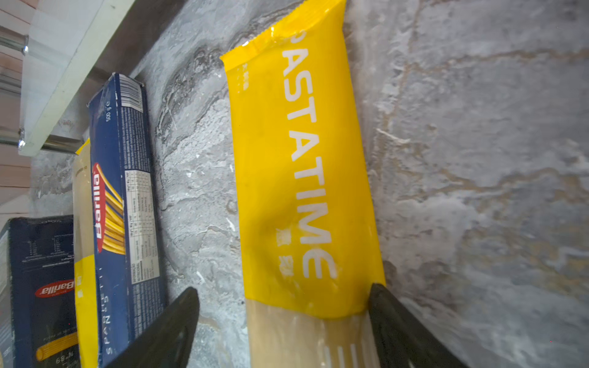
1. please estimate depth for point (493, 197)
Use centimetres. Reply in plain English.
I'd say 8.8 centimeters.
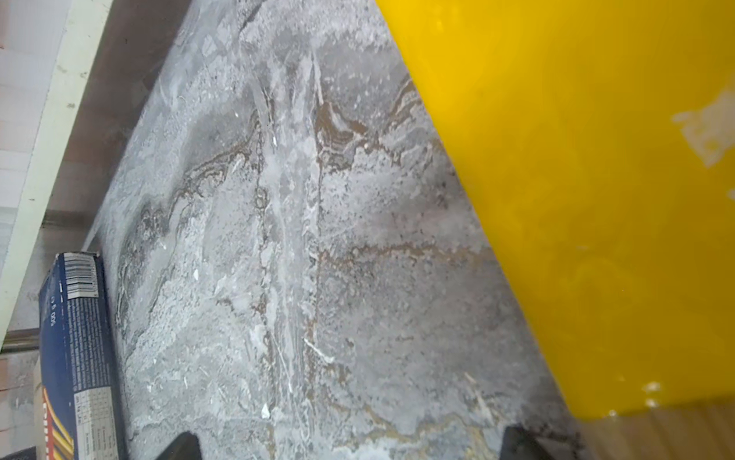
2. please estimate depth for point (214, 195)
Use centimetres. Reply in plain English.
I'd say 20.5 centimeters.
